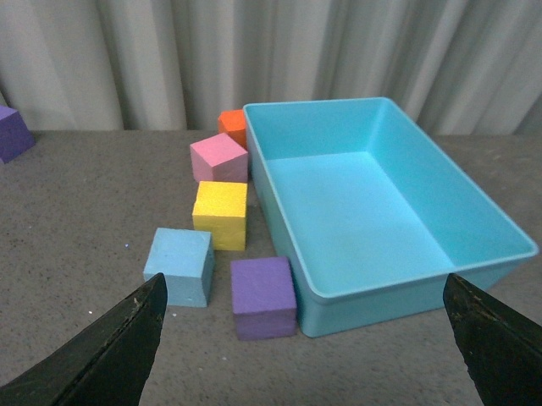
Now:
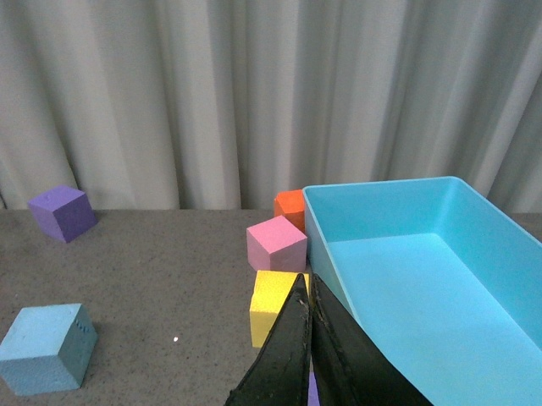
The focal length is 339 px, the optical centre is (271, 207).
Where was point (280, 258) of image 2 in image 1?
[222, 171]
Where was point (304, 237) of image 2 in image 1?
[245, 152]
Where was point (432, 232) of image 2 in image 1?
[363, 150]
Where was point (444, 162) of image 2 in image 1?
[379, 85]
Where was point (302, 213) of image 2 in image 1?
[244, 131]
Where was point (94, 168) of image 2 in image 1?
[24, 85]
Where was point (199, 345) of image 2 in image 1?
[149, 249]
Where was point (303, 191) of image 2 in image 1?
[244, 109]
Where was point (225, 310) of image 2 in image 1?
[172, 220]
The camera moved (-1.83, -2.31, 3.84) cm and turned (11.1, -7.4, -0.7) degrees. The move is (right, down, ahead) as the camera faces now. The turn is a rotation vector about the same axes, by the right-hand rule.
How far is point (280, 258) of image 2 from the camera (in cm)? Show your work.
Same point in image 1: (222, 171)
Lens distortion: small
Without the rotation = (222, 171) rotated by (-11.1, 7.4, 0.7) degrees = (266, 237)
Parallax in y = 237 - 258 = -21 px
Pixels from centre = 237 - 207 = 30 px
Depth = (focal length · move down - pixels from centre · move ahead) / parallax = (339 · (-2.31) - 30 · 3.84) / (-21) = (-783.09 - 115.2) / (-21) = -898.29 / (-21) = 42.8 cm
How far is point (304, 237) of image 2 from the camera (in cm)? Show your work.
Same point in image 1: (245, 152)
Lens distortion: small
Without the rotation = (245, 152) rotated by (-11.1, 7.4, 0.7) degrees = (289, 218)
Parallax in y = 218 - 237 = -19 px
Pixels from centre = 218 - 207 = 11 px
Depth = (focal length · move down - pixels from centre · move ahead) / parallax = (339 · (-2.31) - 11 · 3.84) / (-19) = (-783.09 - 42.24) / (-19) = -825.33 / (-19) = 43.4 cm
